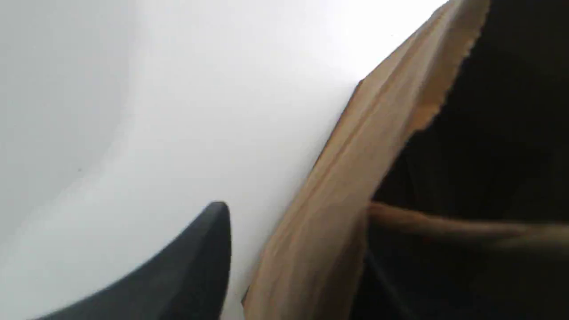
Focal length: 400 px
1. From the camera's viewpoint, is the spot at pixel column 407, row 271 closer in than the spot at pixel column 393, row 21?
Yes
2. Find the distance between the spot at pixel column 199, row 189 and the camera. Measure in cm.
32.1
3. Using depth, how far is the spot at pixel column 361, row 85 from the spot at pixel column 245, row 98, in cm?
9.9
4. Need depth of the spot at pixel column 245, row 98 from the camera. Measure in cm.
33.9
